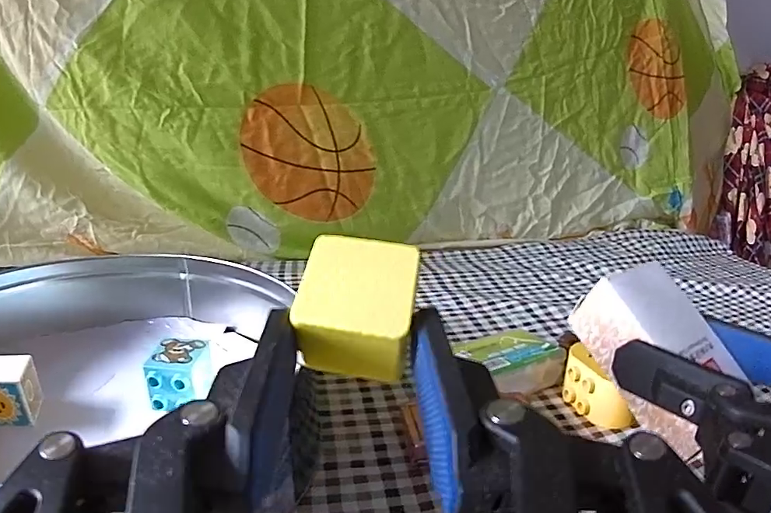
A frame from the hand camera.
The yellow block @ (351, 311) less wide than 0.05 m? yes
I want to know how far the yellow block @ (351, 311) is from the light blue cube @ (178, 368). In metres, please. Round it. 0.17 m
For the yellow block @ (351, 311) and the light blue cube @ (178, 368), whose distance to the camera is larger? I think the light blue cube.
